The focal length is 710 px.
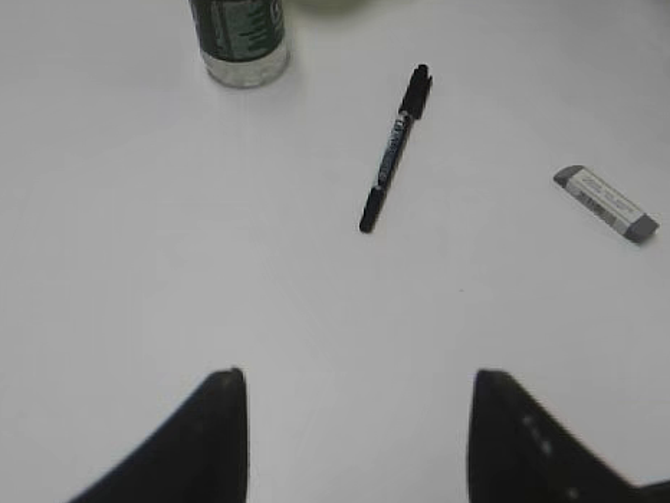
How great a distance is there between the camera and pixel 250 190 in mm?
437

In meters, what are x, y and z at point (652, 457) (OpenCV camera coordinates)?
(0.152, 0.098, 0.342)

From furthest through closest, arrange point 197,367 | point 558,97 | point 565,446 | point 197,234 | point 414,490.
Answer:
point 558,97
point 197,234
point 197,367
point 414,490
point 565,446

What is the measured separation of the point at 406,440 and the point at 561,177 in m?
0.190

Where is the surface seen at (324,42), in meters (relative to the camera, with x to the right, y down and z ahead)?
(-0.008, -0.152, 0.511)

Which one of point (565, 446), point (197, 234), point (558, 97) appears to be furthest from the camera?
point (558, 97)

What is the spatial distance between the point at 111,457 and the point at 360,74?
0.294 metres

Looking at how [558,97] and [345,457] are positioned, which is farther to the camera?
[558,97]

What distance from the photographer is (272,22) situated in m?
0.451

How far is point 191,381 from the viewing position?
1.212ft

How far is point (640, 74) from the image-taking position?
1.590 ft

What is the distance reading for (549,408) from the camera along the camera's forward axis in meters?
0.356

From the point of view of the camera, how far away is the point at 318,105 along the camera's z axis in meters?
0.476

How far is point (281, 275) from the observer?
0.403m

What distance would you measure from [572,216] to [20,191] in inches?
13.26

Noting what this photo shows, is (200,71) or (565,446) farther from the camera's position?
(200,71)

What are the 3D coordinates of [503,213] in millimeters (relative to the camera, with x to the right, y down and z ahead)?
(101, -23, 423)

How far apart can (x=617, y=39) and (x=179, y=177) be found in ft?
1.062

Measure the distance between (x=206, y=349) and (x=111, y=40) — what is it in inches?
10.49

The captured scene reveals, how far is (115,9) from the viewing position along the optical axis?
537 mm

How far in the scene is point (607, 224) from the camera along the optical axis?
16.40 inches

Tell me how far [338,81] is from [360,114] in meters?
0.035

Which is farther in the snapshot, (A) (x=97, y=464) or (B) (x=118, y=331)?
(B) (x=118, y=331)
